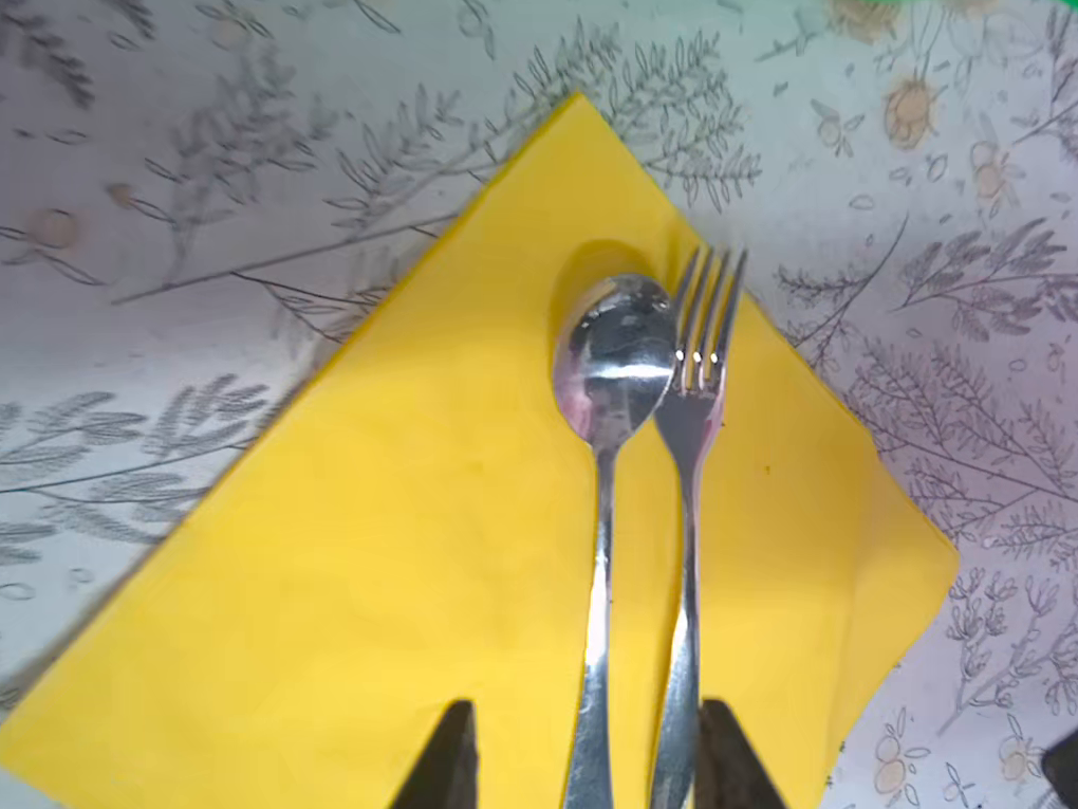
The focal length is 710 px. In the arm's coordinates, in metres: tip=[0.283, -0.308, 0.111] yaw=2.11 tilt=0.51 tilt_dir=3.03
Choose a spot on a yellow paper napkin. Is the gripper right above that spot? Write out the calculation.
Yellow paper napkin: at (368, 585)
Where the gripper would land: (461, 510)
Offset right in the image: about -0.023 m
Offset up in the image: about -0.015 m
Image right, in the arm's axes = (cos(yaw), sin(yaw)) = (cos(2.11), sin(2.11)) = (-0.513, 0.858)
Image up, in the arm's axes = (-sin(yaw), cos(yaw)) = (-0.858, -0.513)
Move = offset right * image right + offset up * image up = -0.023 * (-0.513, 0.858) + (-0.015) * (-0.858, -0.513) = (0.025, -0.012) m
Goal = tip + move = (0.283, -0.308) + (0.025, -0.012) = (0.308, -0.320) m
Length of the move = sqrt(0.025^2 + (-0.012)^2) = 0.028 m
Lined up (within 0.02 m)? 0.028 >= 0.02, so no
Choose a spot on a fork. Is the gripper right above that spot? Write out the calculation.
Fork: at (692, 409)
Where the gripper would land: (461, 510)
Offset right in the image: about 0.067 m
Offset up in the image: about 0.022 m
Image right, in the arm's axes = (cos(yaw), sin(yaw)) = (cos(2.11), sin(2.11)) = (-0.513, 0.858)
Image up, in the arm's axes = (-sin(yaw), cos(yaw)) = (-0.858, -0.513)
Move = offset right * image right + offset up * image up = 0.067 * (-0.513, 0.858) + 0.022 * (-0.858, -0.513) = (-0.053, 0.046) m
Goal = tip + move = (0.283, -0.308) + (-0.053, 0.046) = (0.230, -0.262) m
Length of the move = sqrt((-0.053)^2 + 0.046^2) = 0.070 m
Lined up (within 0.02 m)? 0.070 >= 0.02, so no
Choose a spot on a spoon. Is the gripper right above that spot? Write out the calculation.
Spoon: at (614, 356)
Where the gripper would land: (461, 510)
Offset right in the image: about 0.036 m
Offset up in the image: about 0.039 m
Image right, in the arm's axes = (cos(yaw), sin(yaw)) = (cos(2.11), sin(2.11)) = (-0.513, 0.858)
Image up, in the arm's axes = (-sin(yaw), cos(yaw)) = (-0.858, -0.513)
Move = offset right * image right + offset up * image up = 0.036 * (-0.513, 0.858) + 0.039 * (-0.858, -0.513) = (-0.052, 0.011) m
Goal = tip + move = (0.283, -0.308) + (-0.052, 0.011) = (0.231, -0.297) m
Length of the move = sqrt((-0.052)^2 + 0.011^2) = 0.053 m
Lined up (within 0.02 m)? 0.053 >= 0.02, so no
